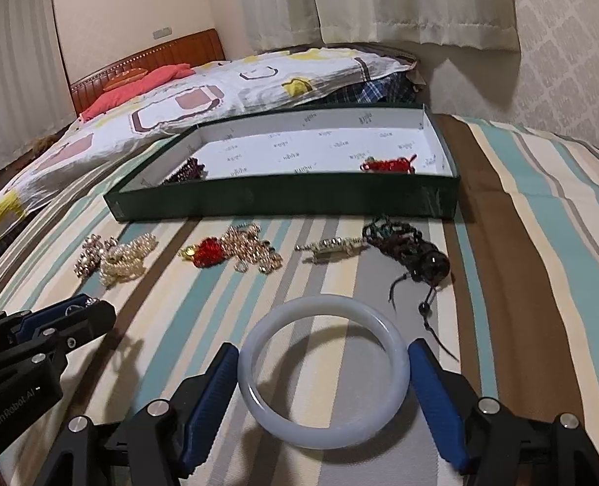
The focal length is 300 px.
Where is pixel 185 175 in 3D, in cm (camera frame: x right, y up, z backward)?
(-13.0, 7.8, -32.1)

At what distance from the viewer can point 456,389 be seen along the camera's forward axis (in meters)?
0.073

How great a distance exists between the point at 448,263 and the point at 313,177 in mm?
106

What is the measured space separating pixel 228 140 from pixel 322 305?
362mm

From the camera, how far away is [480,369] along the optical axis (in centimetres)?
11.2

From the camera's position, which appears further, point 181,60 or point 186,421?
point 181,60

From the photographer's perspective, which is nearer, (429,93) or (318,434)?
(318,434)

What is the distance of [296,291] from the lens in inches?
6.76

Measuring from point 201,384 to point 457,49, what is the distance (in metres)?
1.051

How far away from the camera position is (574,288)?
12.9 centimetres

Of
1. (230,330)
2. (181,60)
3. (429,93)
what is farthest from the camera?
(181,60)

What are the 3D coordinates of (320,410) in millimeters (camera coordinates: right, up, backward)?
(8, -71, -115)

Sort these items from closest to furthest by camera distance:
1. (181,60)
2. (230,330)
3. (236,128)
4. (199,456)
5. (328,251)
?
(199,456) < (230,330) < (328,251) < (236,128) < (181,60)

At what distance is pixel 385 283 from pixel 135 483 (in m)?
0.152

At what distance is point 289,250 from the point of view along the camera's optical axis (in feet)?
0.664

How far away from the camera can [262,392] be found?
4.95 inches

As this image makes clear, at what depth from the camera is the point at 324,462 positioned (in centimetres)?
9.6

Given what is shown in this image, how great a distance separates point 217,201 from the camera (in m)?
0.242

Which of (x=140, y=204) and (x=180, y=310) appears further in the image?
(x=140, y=204)

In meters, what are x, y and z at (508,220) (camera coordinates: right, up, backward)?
(0.158, 0.021, -0.189)

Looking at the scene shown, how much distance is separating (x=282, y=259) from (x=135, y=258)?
0.406ft

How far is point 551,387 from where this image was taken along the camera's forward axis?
92mm

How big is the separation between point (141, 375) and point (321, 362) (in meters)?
0.102
